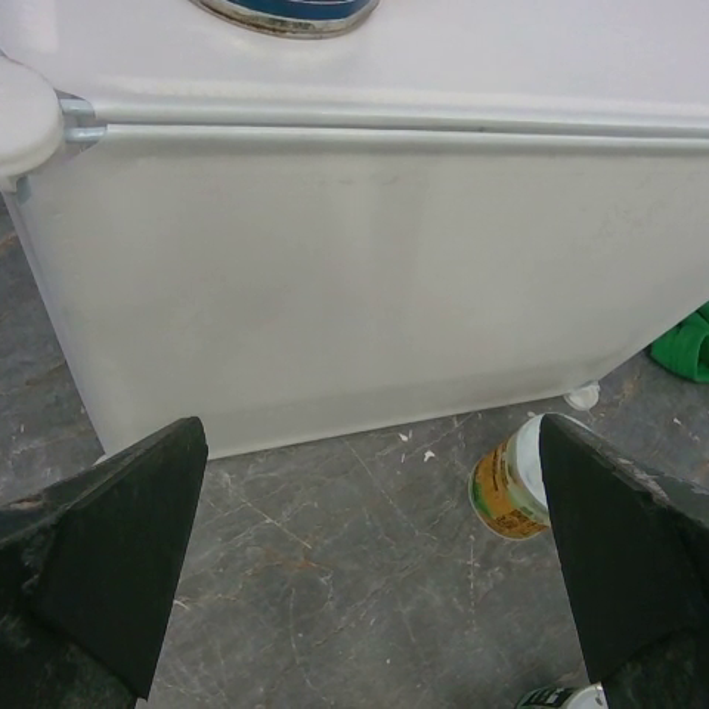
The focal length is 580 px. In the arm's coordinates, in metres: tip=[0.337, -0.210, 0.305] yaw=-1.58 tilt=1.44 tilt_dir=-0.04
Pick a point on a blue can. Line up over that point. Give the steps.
Blue can: at (328, 22)
Going straight down, the gripper lands at: (255, 600)
Error right in the image ≈ -0.022 m, after correcting for the viewing angle (in raw pixels, the point is right of the landing spot)
Error up in the image ≈ 0.136 m
Image right, in the arm's axes = (cos(yaw), sin(yaw)) = (cos(-1.58), sin(-1.58)) = (-0.009, -1.000)
Image up, in the arm's axes = (-sin(yaw), cos(yaw)) = (1.000, -0.009)
Move = error right * image right + error up * image up = -0.022 * (-0.009, -1.000) + 0.136 * (1.000, -0.009) = (0.136, 0.021) m
Target = tip + move = (0.337, -0.210) + (0.136, 0.021) = (0.473, -0.189) m
Distance to move = sqrt(0.136^2 + 0.021^2) = 0.138 m
Already lined up (within 0.02 m)? 0.138 >= 0.02, so no
